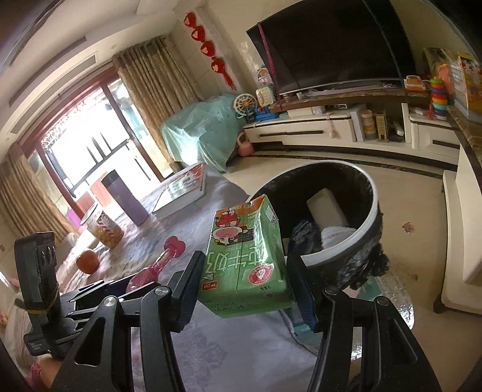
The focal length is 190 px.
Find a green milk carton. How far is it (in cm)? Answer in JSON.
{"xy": [245, 259], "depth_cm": 10.3}
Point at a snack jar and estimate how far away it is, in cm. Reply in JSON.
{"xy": [105, 230], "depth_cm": 45.3}
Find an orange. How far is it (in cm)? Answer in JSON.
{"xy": [87, 260], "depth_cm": 41.5}
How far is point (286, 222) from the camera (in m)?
0.318
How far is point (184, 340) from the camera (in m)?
0.165
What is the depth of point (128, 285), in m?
0.152
